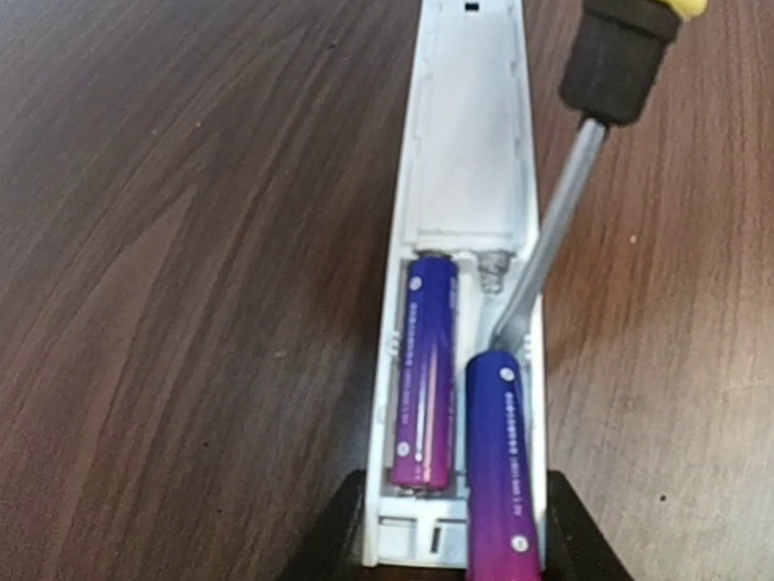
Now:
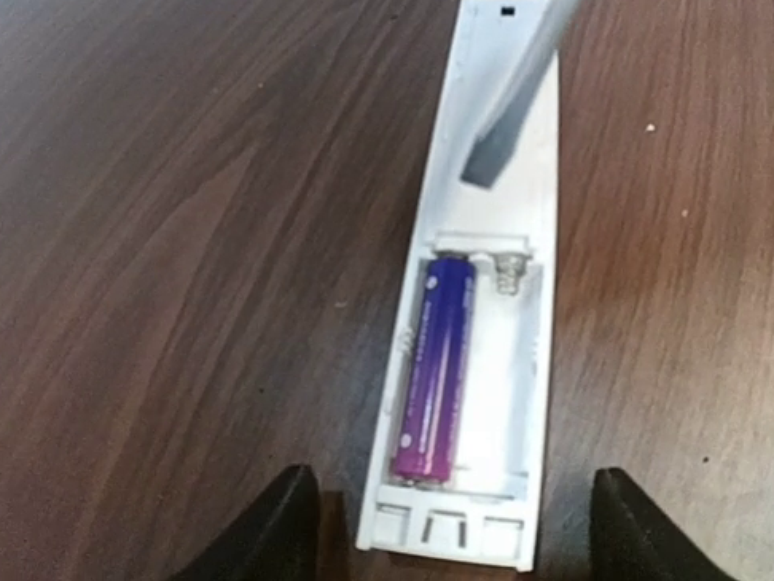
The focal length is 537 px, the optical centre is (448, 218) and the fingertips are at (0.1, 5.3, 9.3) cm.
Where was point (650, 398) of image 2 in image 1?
[601, 438]
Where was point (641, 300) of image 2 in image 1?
[588, 335]
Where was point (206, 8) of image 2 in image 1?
[147, 44]
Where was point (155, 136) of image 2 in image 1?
[96, 182]
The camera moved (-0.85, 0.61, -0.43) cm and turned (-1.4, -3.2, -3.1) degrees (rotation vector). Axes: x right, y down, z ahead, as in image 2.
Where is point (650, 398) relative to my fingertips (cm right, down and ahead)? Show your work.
Match in image 1: (601, 438)
Lens distortion: too large to triangulate
Estimated depth ≈ 10.5 cm
Right of the camera ≈ 4.3 cm
Down from the camera ≈ 3.9 cm
From the fingertips = (right, down, depth) - fingertips = (4.3, 3.9, 10.5) - (0.1, 5.3, 9.3) = (4.2, -1.4, 1.2) cm
Between the fingers? no
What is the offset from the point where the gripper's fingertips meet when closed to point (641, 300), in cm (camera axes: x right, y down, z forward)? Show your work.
Match in image 1: (588, 335)
Lens distortion: small
With the camera's turn undone = (588, 335) rotated by (1.4, 3.2, 3.1) degrees = (613, 331)
Shift in y = 331 - 300 = 31 px
Pixels from centre = 331 - 218 = 113 px
Depth = (focal length · move down - pixels from centre · move ahead) / shift = (537 · 0.61 - 113 · (-0.43)) / 31 = (327.57 - (-48.59)) / 31 = 376.16 / 31 = 12.1 cm
Right of the camera ≈ 4.6 cm
Down from the camera ≈ 2.0 cm
From the fingertips = (right, down, depth) - fingertips = (4.6, 2.0, 12.1) - (0.1, 5.3, 9.3) = (4.5, -3.3, 2.8) cm
Between the fingers? no
